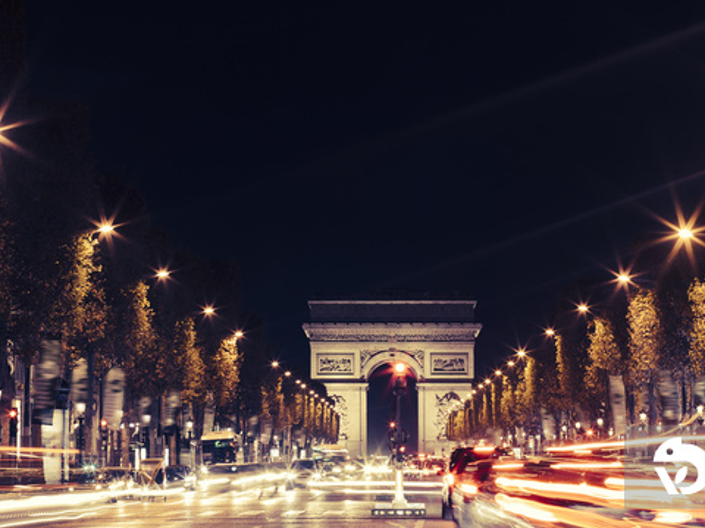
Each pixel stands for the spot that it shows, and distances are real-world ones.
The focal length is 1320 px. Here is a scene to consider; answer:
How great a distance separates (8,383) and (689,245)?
33875 millimetres

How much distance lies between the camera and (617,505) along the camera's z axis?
26551 mm

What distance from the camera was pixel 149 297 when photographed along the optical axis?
72.6 metres

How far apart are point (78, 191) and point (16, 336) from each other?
5780mm

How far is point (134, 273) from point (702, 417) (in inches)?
1144

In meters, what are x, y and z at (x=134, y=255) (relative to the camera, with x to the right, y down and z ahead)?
(-10.54, -0.39, 64.03)

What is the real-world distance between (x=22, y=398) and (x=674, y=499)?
48.5m

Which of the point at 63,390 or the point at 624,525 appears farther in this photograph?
the point at 63,390

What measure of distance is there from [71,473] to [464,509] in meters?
20.7

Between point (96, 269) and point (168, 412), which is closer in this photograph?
point (96, 269)

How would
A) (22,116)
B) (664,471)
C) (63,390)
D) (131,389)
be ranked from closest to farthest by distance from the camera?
1. (664,471)
2. (22,116)
3. (63,390)
4. (131,389)

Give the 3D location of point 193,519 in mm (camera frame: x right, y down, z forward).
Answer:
(-3859, 6212, 32125)

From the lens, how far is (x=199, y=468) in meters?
64.7

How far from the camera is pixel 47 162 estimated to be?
4716cm

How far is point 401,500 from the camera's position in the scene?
105 ft

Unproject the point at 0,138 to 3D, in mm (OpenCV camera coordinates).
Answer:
(-11432, -4085, 43173)

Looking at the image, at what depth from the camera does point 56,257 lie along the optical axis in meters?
45.7

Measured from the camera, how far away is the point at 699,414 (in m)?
66.8

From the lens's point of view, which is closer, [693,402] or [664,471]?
[664,471]

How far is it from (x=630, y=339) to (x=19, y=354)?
3944cm

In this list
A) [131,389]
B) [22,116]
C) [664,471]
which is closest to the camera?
[664,471]

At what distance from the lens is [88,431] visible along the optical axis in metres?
61.7

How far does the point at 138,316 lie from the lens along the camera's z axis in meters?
64.7
